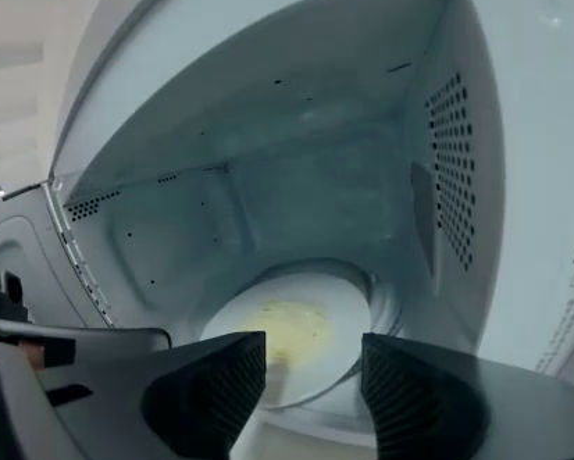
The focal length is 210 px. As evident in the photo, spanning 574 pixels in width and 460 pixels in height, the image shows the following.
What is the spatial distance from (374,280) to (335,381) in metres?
0.128

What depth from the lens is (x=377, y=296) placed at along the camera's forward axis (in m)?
0.194

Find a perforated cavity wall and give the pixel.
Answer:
(453, 171)

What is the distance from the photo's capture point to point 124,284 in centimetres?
20.2

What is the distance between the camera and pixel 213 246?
1.139 feet

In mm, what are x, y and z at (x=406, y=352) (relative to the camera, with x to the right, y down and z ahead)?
(45, 47, 65)

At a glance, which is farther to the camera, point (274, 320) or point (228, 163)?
point (228, 163)

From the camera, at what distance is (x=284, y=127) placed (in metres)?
0.245

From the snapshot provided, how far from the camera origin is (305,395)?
0.390 feet

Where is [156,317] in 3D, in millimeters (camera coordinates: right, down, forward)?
(-162, 105, 228)

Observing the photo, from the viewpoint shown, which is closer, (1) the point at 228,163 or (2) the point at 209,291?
(2) the point at 209,291

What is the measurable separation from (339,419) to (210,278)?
261mm

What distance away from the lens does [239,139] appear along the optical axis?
0.261m

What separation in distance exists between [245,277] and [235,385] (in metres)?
0.242

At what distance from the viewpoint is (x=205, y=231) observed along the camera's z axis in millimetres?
337

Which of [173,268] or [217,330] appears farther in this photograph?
[173,268]

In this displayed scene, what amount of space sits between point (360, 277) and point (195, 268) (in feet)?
0.779

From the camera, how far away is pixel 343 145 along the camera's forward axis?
0.274m
